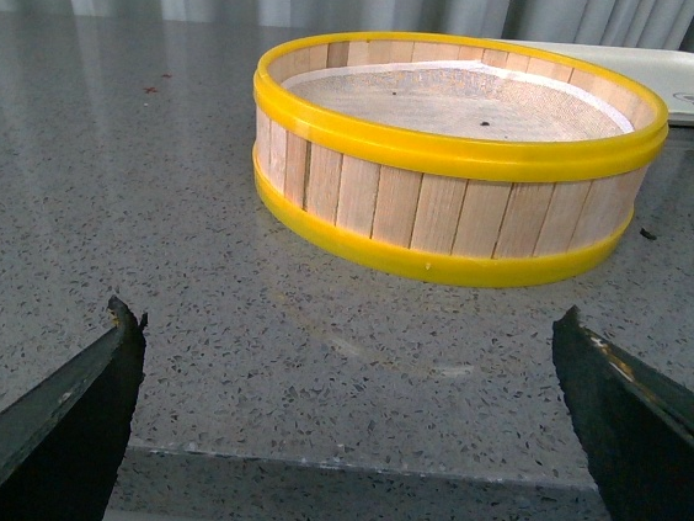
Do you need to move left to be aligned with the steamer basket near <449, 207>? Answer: Nope.
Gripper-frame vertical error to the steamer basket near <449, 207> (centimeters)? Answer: It's 2 cm down in the gripper's frame.
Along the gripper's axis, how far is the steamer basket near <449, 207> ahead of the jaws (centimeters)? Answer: Roughly 10 cm ahead of the tips.
